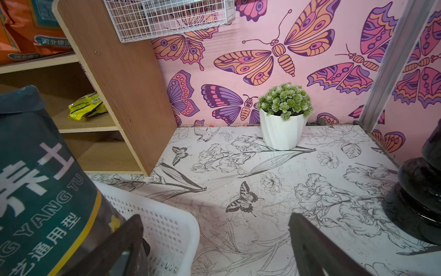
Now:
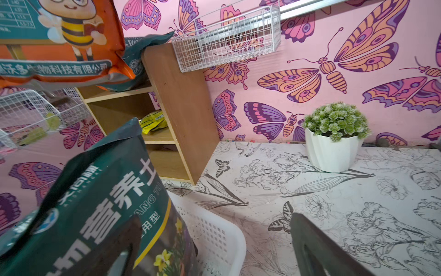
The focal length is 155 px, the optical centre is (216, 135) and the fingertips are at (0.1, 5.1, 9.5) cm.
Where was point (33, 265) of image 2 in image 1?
out of view
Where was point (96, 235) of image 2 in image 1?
out of view
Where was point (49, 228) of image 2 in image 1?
out of view
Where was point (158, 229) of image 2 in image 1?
[78, 236]
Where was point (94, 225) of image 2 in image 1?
out of view
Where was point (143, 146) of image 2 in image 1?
[48, 127]
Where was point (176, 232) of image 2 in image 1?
[110, 233]
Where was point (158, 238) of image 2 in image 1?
[79, 247]
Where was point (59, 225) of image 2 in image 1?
out of view
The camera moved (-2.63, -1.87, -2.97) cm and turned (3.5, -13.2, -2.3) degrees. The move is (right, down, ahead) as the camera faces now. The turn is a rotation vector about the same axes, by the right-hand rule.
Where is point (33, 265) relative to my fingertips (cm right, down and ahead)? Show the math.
Match in image 1: out of view, so can't triangulate
Estimated depth: about 11.7 cm
Right of the camera: about -13.8 cm
Down from the camera: about 9.2 cm
From the fingertips = (right, down, depth) - fingertips = (-13.8, 9.2, 11.7) - (0.1, 5.1, 9.5) = (-13.9, 4.1, 2.2) cm
Between the fingers? no
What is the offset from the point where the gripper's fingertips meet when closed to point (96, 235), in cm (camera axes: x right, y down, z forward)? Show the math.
Match in image 1: out of view, so can't triangulate
Estimated depth: about 15.6 cm
Right of the camera: about -12.1 cm
Down from the camera: about 9.4 cm
From the fingertips = (right, down, depth) - fingertips = (-12.1, 9.4, 15.6) - (0.1, 5.1, 9.5) = (-12.2, 4.3, 6.1) cm
Between the fingers? no
